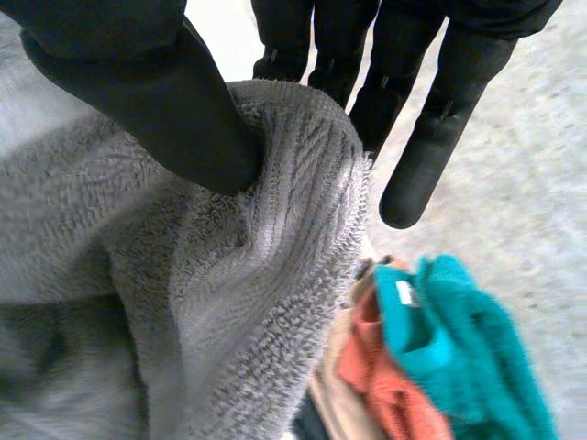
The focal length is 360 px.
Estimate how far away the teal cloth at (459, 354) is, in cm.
24.1
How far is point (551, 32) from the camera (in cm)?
52.4
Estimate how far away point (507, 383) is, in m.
0.24
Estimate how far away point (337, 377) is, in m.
0.29
